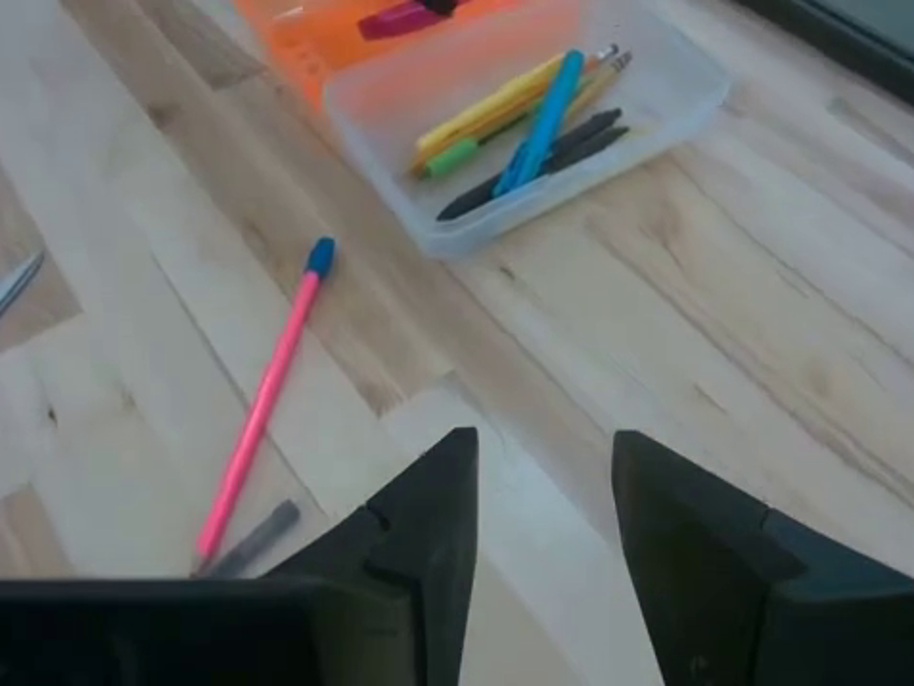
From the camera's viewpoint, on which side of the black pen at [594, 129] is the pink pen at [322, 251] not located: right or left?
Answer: right
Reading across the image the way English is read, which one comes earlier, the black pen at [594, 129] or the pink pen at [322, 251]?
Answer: the pink pen
